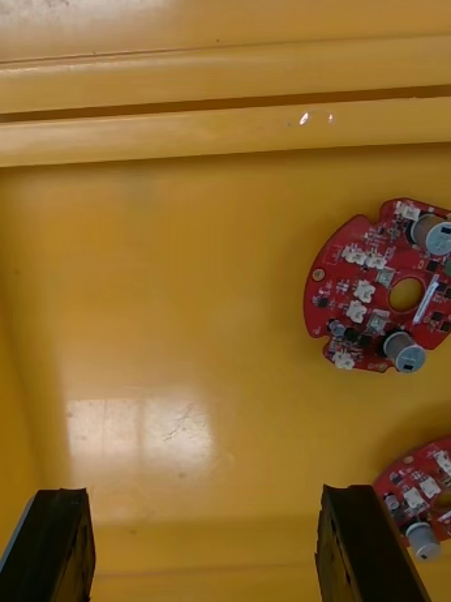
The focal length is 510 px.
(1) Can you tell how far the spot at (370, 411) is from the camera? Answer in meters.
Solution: Estimated at 0.298 m.
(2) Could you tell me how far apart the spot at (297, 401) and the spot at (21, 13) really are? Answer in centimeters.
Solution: roughly 23.7 cm
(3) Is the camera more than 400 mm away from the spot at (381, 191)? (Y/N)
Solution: N
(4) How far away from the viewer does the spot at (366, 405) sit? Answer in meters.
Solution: 0.296 m or so.
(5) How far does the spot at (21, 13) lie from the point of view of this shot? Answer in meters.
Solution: Approximately 0.211 m.
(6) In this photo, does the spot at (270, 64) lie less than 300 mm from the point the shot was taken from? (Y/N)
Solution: Y
